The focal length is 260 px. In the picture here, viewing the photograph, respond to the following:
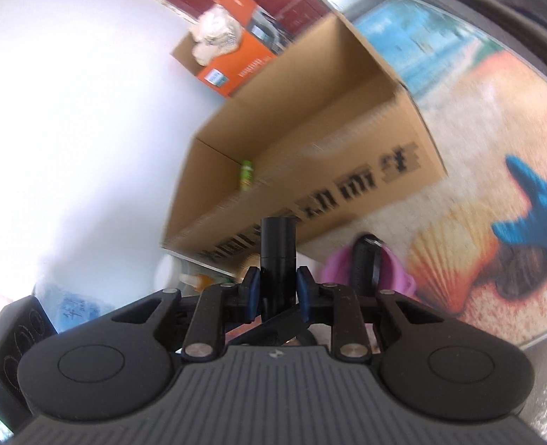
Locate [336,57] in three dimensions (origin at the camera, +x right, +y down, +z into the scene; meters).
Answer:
(0.084, -0.220, 0.296)

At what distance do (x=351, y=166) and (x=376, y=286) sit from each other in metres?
0.09

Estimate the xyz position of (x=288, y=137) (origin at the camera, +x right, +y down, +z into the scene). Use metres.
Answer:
(0.023, -0.137, 0.409)

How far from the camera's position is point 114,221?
841 mm

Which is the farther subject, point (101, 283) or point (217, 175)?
point (101, 283)

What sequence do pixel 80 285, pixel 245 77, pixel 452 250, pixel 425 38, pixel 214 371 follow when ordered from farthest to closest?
1. pixel 245 77
2. pixel 80 285
3. pixel 425 38
4. pixel 452 250
5. pixel 214 371

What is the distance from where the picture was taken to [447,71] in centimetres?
22.3

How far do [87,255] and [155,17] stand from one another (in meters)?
1.64

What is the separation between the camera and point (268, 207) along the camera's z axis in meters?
0.23

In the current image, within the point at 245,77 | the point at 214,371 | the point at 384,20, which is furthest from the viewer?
the point at 245,77

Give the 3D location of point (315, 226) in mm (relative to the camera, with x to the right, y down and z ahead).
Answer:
(42, 4, 260)

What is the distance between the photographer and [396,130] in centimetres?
15.2

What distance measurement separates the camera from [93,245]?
75.3 centimetres

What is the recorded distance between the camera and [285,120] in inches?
15.38

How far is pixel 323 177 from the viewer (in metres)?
0.20

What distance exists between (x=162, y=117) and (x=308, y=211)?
1175 mm

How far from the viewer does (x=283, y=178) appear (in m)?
0.20

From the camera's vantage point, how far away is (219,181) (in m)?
0.42

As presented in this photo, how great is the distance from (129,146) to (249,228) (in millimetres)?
972

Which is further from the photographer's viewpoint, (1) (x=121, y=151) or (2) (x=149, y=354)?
(1) (x=121, y=151)

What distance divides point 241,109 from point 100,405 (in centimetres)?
40.2

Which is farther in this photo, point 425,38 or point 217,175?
point 217,175

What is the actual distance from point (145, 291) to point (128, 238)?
20.5 cm
